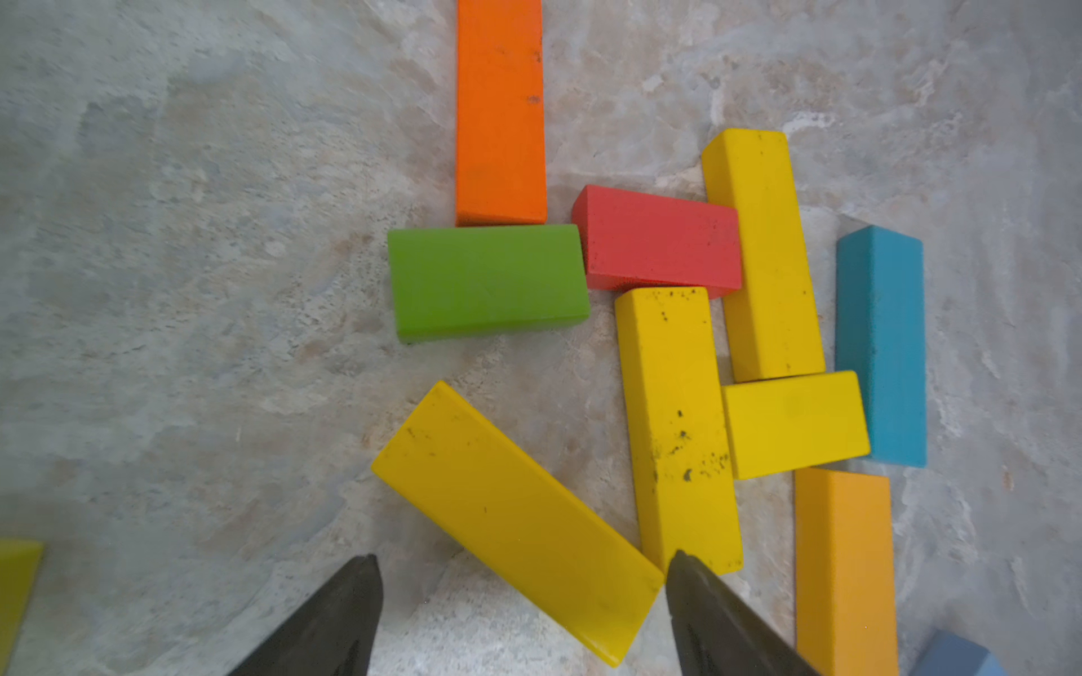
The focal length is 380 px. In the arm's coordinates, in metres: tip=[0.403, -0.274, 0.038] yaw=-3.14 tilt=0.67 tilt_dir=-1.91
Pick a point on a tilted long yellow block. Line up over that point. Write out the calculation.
Tilted long yellow block: at (514, 521)
Spot straight below the gripper: (518, 556)
Error right in the picture ≈ -0.001 m
Error up in the picture ≈ 0.009 m
Picture right, in the arm's axes = (cos(yaw), sin(yaw)) = (cos(-3.14), sin(-3.14)) = (-1.000, -0.002)
Picture up, in the arm's axes = (-sin(yaw), cos(yaw)) = (0.002, -1.000)
Move = error right * picture right + error up * picture up = -0.001 * (-1.000, -0.002) + 0.009 * (0.002, -1.000) = (0.001, -0.009) m
Target = tip + move = (0.403, -0.274) + (0.001, -0.009) = (0.404, -0.283) m
Length of the move = sqrt(0.001^2 + (-0.009)^2) = 0.009 m
Lined up before moving (within 0.02 m)? 0.009 < 0.02, so yes
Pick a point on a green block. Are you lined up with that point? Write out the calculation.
Green block: at (489, 280)
Spot straight below the gripper: (518, 556)
Error right in the picture ≈ -0.009 m
Error up in the picture ≈ 0.073 m
Picture right, in the arm's axes = (cos(yaw), sin(yaw)) = (cos(-3.14), sin(-3.14)) = (-1.000, -0.002)
Picture up, in the arm's axes = (-sin(yaw), cos(yaw)) = (0.002, -1.000)
Move = error right * picture right + error up * picture up = -0.009 * (-1.000, -0.002) + 0.073 * (0.002, -1.000) = (0.009, -0.073) m
Target = tip + move = (0.403, -0.274) + (0.009, -0.073) = (0.412, -0.347) m
Length of the move = sqrt(0.009^2 + (-0.073)^2) = 0.074 m
Lined up (within 0.02 m)? 0.074 >= 0.02, so no
